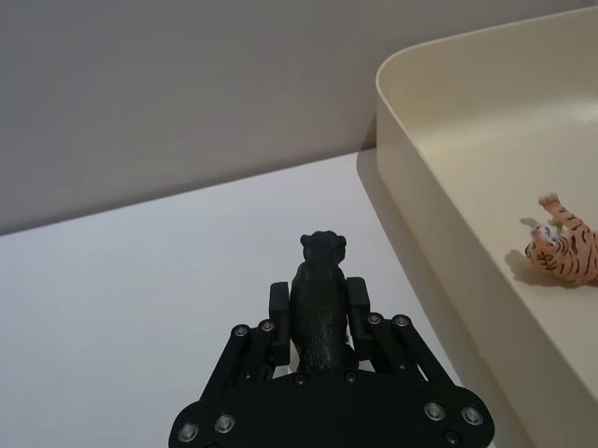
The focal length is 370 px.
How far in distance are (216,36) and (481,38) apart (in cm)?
18.2

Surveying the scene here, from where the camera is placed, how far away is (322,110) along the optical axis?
0.980 feet

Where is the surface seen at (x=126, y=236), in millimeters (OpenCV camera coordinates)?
(-136, 9, 291)

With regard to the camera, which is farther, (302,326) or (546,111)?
(546,111)

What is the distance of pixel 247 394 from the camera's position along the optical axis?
0.116 m

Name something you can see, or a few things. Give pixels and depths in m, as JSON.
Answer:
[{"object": "black toy animal", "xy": [318, 313], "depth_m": 0.157}]

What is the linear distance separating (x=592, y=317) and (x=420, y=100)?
0.188 metres

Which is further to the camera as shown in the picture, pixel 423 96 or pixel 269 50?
pixel 423 96

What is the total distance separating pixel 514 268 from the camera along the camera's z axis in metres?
0.247

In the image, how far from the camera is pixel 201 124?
0.920 ft

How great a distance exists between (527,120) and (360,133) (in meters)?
0.142

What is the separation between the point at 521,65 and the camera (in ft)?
0.919

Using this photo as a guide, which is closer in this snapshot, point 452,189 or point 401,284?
point 401,284

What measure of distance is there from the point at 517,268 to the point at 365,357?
0.157 metres

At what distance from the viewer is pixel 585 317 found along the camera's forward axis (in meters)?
0.227

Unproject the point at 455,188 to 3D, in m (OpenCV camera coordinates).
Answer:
(0.122, -0.029, 0.284)

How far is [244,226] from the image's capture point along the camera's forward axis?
287 millimetres

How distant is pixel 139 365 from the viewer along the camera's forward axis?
0.755 ft
